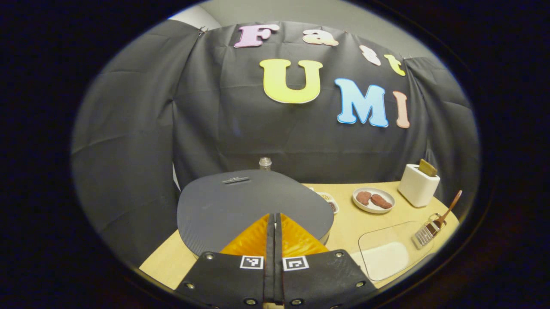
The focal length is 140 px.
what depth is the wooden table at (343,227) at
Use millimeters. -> 378
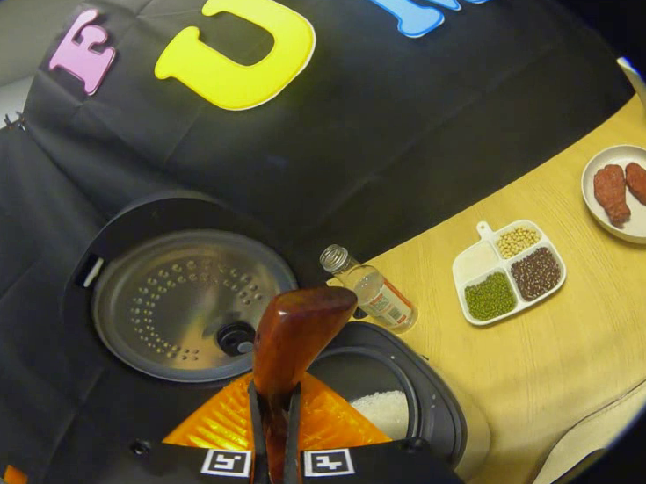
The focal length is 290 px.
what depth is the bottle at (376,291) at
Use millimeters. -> 382
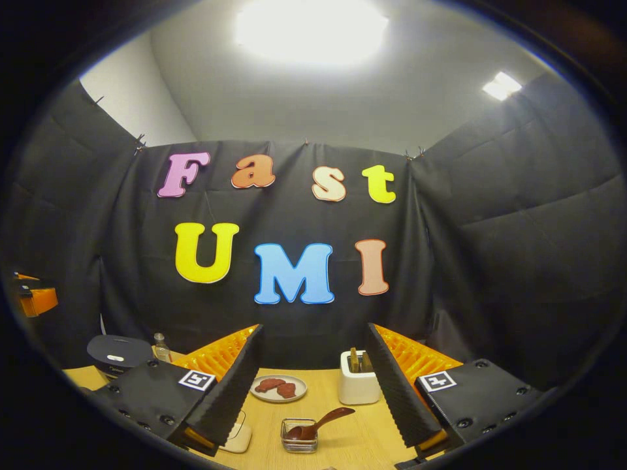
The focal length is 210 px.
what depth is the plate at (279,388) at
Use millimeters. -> 538
